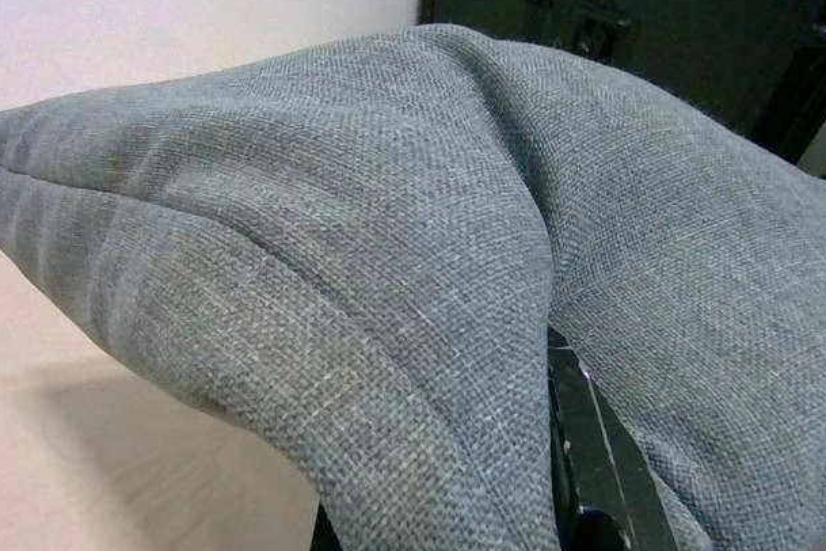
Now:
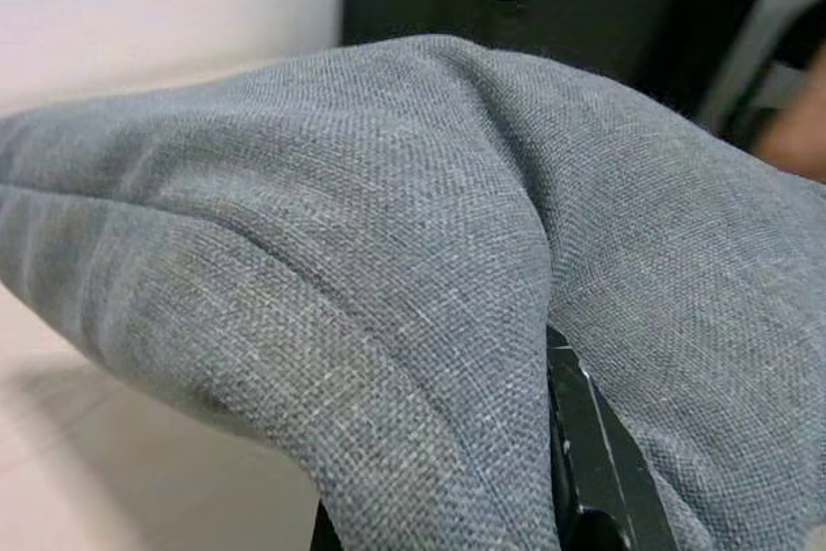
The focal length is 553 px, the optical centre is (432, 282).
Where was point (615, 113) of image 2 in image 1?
moved
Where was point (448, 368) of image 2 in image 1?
moved
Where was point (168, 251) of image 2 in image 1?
moved
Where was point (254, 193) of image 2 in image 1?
moved
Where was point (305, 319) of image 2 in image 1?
moved
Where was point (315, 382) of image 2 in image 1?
moved
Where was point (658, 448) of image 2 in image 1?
moved
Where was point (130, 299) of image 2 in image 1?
moved
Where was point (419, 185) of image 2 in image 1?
moved
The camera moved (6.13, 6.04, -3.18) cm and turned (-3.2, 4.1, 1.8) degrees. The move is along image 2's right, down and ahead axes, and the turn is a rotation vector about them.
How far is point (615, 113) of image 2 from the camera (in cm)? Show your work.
Match in image 1: it moved, so can't triangulate
Depth ≈ 12.8 cm
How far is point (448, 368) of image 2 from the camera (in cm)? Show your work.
Match in image 1: it moved, so can't triangulate
Depth ≈ 6.2 cm
